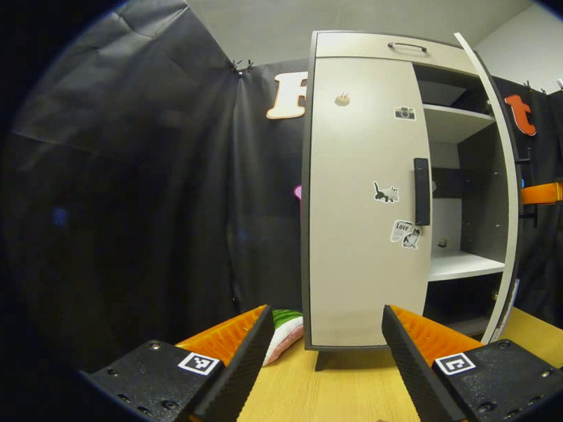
### depth from camera for the point at column 400, row 159
Give it in m.
0.382 m

### what is distance of the shoe cabinet at column 371, row 47 to the camera
Give it in m.
0.395 m

### the camera and the black vertical handle at column 421, row 192 more than 0.16 m apart? (yes/no)
Yes

### What's nearer the camera in this picture, the point at column 392, row 342 or the shelves at column 462, row 263?
The point at column 392, row 342

### Tell me which of the point at column 267, row 283 and the point at column 414, row 194 is more distant from the lens.
The point at column 267, row 283

### So how far away from us is the point at column 395, row 190 in this picture? Give it in m.
0.385 m

### camera to the point at column 491, row 230 distance pls
Give it in m.
0.403 m

